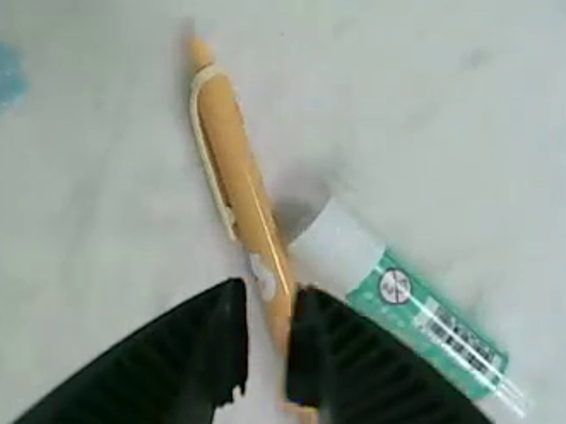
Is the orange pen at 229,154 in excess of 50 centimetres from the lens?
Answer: No
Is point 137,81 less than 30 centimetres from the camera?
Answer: Yes
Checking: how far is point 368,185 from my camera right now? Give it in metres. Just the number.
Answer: 0.235
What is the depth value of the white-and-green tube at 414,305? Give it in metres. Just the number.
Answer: 0.220
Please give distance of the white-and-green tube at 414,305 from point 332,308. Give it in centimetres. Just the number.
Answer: 9.7
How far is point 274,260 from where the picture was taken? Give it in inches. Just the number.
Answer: 8.8
